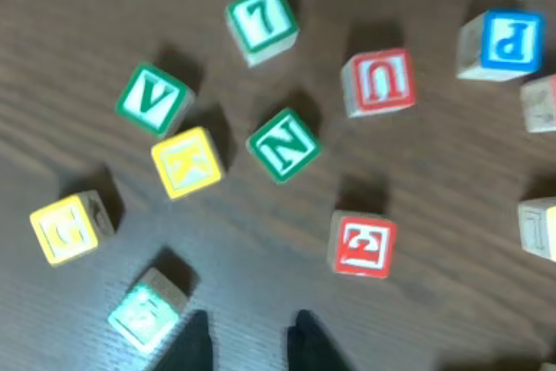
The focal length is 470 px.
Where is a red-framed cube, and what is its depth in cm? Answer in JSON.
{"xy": [378, 79], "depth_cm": 24.4}
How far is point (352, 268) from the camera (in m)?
0.25
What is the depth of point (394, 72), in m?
0.24
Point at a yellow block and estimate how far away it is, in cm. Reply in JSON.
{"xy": [187, 161], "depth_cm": 24.8}
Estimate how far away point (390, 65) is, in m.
0.24
